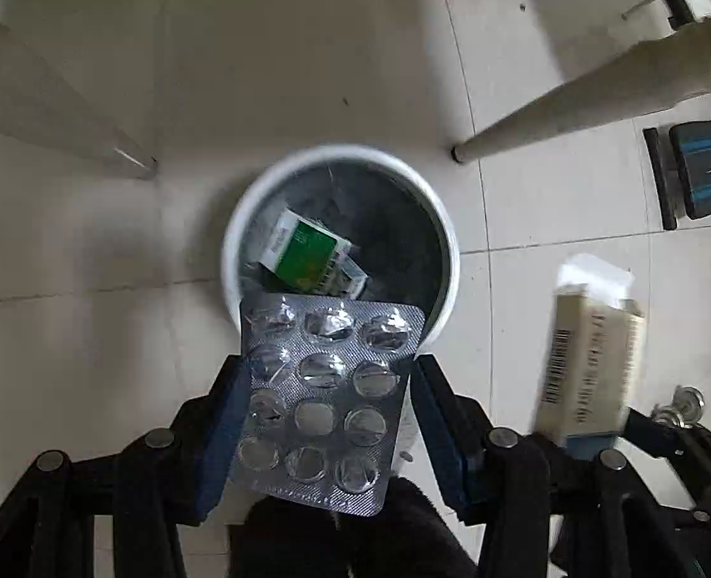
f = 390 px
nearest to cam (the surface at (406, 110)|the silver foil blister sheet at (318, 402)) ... silver foil blister sheet at (318, 402)
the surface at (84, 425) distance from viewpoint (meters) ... 0.46
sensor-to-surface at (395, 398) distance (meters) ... 0.13
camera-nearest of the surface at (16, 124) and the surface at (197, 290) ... surface at (16, 124)
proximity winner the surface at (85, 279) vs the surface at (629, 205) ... surface at (85, 279)
